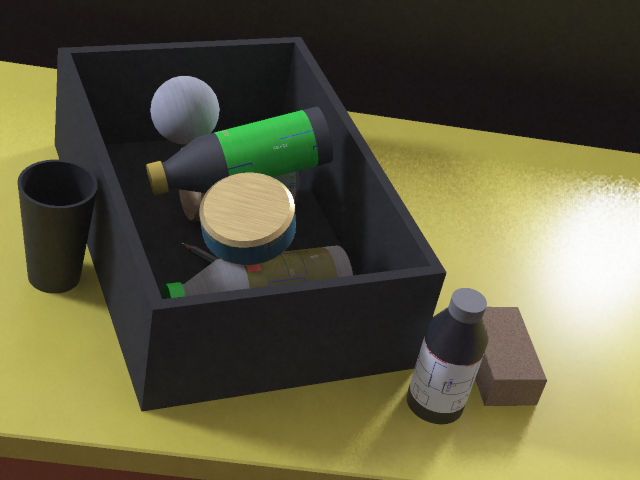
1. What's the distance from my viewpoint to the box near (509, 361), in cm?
110.4 cm
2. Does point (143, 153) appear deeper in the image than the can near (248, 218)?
Yep
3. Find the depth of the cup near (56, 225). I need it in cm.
105.9 cm
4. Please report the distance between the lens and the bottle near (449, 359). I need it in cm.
102.8 cm
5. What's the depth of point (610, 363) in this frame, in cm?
117.7 cm
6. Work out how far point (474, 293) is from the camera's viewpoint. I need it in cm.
102.6 cm
